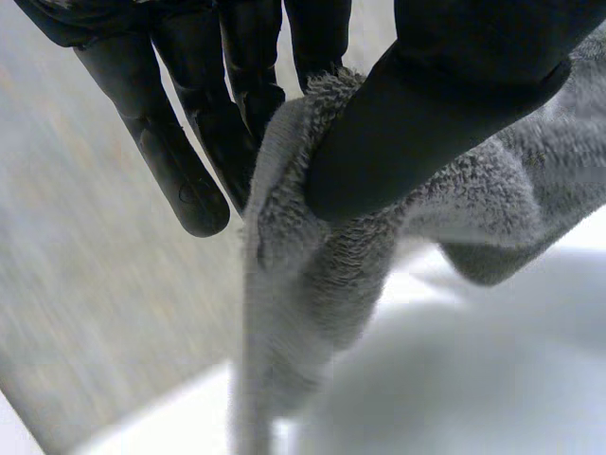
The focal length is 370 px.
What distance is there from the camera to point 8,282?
56.4cm

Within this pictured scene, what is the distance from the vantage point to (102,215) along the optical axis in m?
0.592

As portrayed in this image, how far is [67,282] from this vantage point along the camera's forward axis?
58.6 cm

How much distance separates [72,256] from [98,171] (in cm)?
14.1

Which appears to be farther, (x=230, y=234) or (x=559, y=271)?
(x=230, y=234)

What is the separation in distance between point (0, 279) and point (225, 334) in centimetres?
35.5

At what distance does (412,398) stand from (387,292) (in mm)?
267

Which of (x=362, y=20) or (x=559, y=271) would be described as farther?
(x=362, y=20)

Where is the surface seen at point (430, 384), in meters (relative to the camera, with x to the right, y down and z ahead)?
(0.135, 0.165, 0.396)

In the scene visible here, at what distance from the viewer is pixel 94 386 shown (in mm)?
607

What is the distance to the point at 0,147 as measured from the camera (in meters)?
0.545

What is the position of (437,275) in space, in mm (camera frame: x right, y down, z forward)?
(224, 75, 619)

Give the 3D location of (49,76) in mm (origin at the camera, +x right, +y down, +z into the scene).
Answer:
(-382, -232, 553)

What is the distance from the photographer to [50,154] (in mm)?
564

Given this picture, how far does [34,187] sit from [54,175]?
1.29 inches

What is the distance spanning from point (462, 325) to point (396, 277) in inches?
9.04

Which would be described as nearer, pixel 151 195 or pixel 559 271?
pixel 559 271

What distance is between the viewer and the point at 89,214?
1.923 feet

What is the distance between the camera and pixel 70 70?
0.560 meters

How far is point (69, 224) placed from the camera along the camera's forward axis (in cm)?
58.0

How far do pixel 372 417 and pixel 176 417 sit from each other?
1.106 feet
